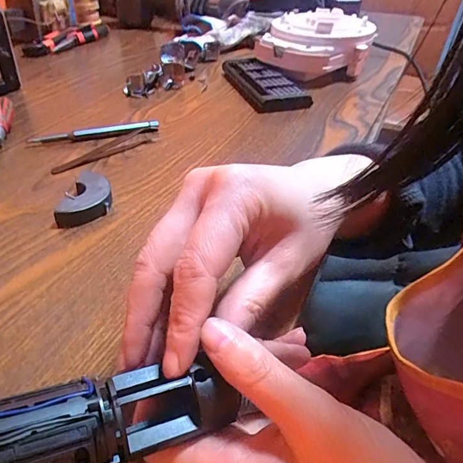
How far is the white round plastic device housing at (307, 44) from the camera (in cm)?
55.4
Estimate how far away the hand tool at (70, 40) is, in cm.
71.4
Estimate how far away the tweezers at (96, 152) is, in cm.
39.7
